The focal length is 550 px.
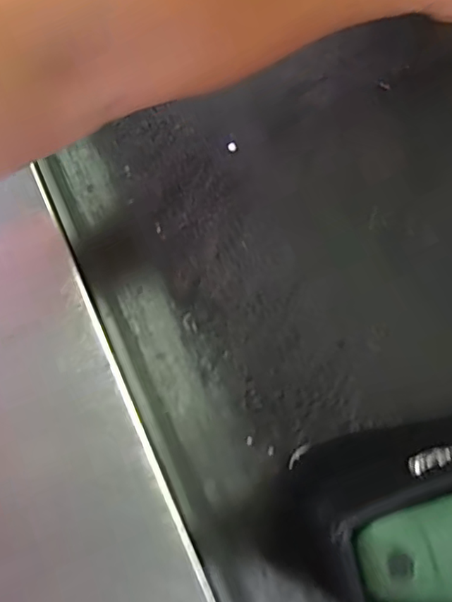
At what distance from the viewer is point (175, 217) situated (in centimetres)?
36.4

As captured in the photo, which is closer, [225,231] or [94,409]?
[94,409]

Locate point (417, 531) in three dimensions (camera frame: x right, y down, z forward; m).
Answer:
(0.063, 0.078, 0.219)

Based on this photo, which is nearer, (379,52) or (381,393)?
(381,393)

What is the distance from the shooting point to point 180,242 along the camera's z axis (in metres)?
0.360

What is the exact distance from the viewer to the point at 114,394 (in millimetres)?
284

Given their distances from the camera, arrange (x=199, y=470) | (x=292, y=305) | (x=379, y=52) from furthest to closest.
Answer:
1. (x=379, y=52)
2. (x=292, y=305)
3. (x=199, y=470)

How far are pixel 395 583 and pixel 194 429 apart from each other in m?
0.139

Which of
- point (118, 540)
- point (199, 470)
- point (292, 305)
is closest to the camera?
point (118, 540)

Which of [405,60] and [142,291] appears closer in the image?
[142,291]

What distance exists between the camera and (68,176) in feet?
1.160

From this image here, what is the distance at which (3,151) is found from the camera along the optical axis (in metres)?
0.198

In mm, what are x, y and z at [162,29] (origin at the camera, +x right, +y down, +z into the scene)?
(-25, -109, 206)

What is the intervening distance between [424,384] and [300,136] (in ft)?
0.589

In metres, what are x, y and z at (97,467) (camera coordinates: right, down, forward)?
(-0.066, 0.081, 0.279)

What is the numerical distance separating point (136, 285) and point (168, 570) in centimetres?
15.4

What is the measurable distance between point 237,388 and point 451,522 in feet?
0.461

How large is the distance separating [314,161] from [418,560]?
0.842 ft

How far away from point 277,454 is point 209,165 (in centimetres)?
18.9

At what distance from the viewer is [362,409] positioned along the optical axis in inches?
13.72

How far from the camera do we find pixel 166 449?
0.319m

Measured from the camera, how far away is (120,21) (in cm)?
19.4

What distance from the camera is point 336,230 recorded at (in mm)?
380
